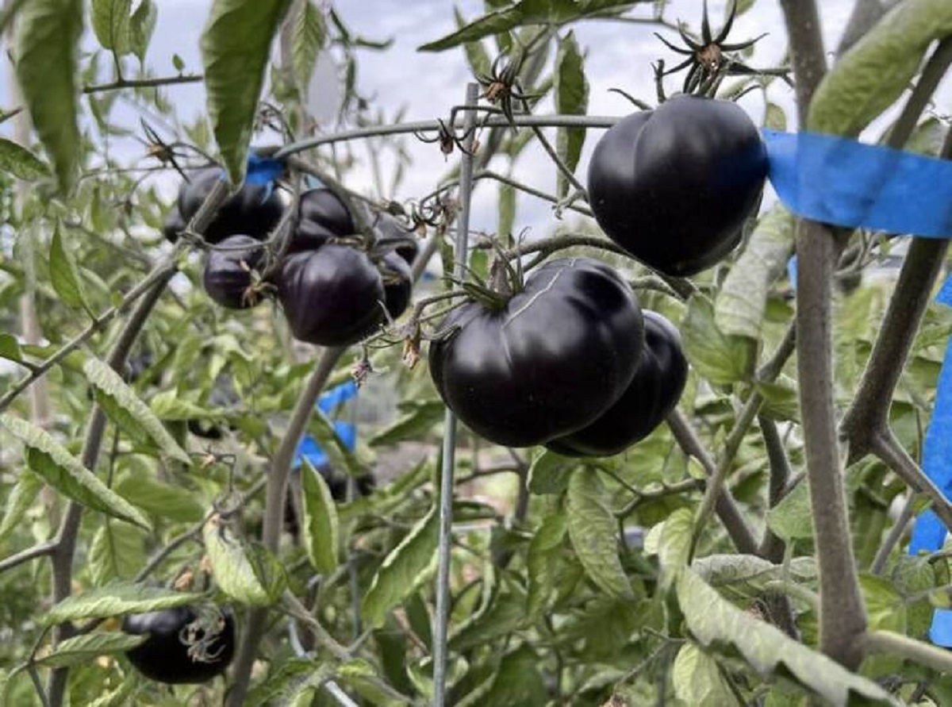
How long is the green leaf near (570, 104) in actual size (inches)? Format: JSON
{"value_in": 2.8}

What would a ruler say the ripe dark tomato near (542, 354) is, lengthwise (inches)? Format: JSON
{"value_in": 3.3}

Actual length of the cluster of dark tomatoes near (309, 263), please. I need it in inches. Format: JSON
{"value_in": 5.2}

